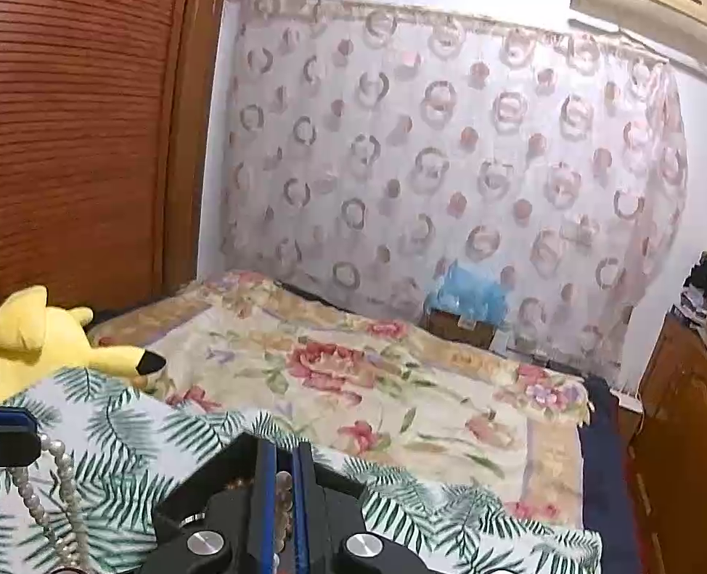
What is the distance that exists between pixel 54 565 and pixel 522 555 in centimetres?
42.6

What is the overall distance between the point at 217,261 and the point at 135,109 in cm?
144.4

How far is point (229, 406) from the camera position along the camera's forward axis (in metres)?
0.940

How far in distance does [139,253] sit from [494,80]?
167.5cm

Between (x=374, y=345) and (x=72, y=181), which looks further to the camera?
(x=374, y=345)

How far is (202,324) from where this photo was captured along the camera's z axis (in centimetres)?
125.2

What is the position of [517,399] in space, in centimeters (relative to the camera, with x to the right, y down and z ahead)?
(49.1, 31.3, 122.9)

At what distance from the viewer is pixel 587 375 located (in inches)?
75.75

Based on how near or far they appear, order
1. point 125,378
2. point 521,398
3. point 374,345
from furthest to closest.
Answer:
point 374,345, point 521,398, point 125,378

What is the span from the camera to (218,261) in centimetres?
252.2

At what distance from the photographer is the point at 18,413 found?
13.3 centimetres

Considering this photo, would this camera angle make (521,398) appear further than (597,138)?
No

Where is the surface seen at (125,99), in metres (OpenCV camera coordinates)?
(-0.629, -0.572, 1.099)

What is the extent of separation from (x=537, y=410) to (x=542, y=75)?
147.4 centimetres

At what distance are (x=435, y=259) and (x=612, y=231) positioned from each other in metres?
0.877

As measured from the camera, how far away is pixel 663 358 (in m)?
1.717

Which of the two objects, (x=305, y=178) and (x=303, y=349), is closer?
(x=303, y=349)

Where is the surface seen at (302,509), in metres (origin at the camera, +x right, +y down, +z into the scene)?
(-0.010, 0.048, 0.088)

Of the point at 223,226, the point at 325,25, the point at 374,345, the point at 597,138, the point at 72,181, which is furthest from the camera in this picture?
the point at 223,226

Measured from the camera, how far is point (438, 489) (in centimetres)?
80.8

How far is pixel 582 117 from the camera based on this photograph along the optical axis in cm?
174.4

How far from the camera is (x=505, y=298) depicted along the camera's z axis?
6.765 feet

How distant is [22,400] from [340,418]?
709 mm
